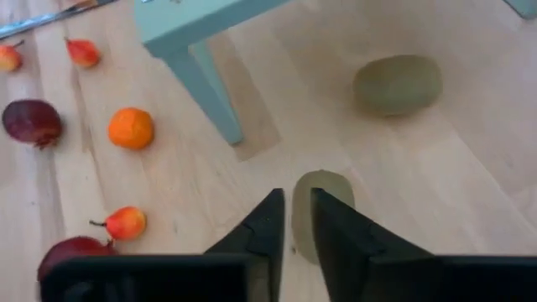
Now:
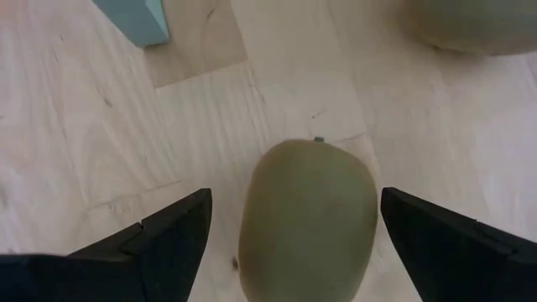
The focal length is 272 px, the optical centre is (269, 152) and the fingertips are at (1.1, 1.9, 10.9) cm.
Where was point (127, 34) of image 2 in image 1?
[227, 140]
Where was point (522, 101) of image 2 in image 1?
[443, 132]
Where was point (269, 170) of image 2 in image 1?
[299, 187]
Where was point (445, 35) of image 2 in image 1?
[380, 109]
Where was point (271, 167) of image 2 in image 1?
[301, 186]
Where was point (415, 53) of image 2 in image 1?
[371, 122]
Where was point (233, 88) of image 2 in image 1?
[277, 155]
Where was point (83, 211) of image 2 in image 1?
[212, 230]
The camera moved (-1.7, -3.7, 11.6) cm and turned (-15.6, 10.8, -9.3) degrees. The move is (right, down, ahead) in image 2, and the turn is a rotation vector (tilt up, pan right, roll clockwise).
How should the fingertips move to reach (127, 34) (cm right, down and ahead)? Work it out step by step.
Same point in image 1: (227, 140)
Lens distortion: small
Corrected for the turn = (227, 140) rotated by (15.6, -10.8, 9.3) degrees = (177, 48)
Parallax in x = 177 - 127 = 50 px
Pixels from centre = 177 - 269 = -92 px
Depth = (focal length * move right - pixels from centre * move ahead) / parallax = (272 * (-1.7) - (-92) * 11.6) / 50 = (-462.4 - (-1067.2)) / 50 = 604.8 / 50 = 12.1 cm
Right of the camera ~ -6.4 cm
Down from the camera ~ -5.4 cm
From the fingertips = (right, down, depth) - fingertips = (-6.4, -5.4, 12.1) - (1.1, 1.9, 10.9) = (-7.5, -7.3, 1.2) cm
Between the fingers? no
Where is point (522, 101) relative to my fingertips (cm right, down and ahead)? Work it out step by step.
Same point in image 1: (443, 132)
Lens distortion: small
Corrected for the turn = (443, 132) rotated by (15.6, -10.8, 9.3) degrees = (390, 84)
Parallax in x = 390 - 522 = -132 px
Pixels from centre = 390 - 269 = 121 px
Depth = (focal length * move right - pixels from centre * move ahead) / parallax = (272 * (-1.7) - 121 * 11.6) / (-132) = (-462.4 - 1403.6) / (-132) = -1866 / (-132) = 14.1 cm
Right of the camera ~ 13.3 cm
Down from the camera ~ -2.7 cm
From the fingertips = (right, down, depth) - fingertips = (13.3, -2.7, 14.1) - (1.1, 1.9, 10.9) = (12.2, -4.6, 3.2) cm
Between the fingers? no
